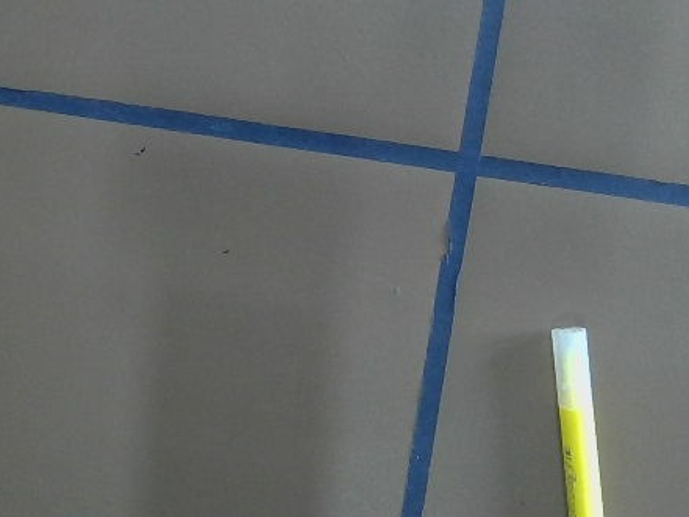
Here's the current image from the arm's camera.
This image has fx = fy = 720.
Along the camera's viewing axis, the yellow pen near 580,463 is 34.1 centimetres out.
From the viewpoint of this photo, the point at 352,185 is 34.9 centimetres away.
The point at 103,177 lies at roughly 35.9 centimetres from the camera.
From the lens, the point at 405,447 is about 35.7 centimetres away.
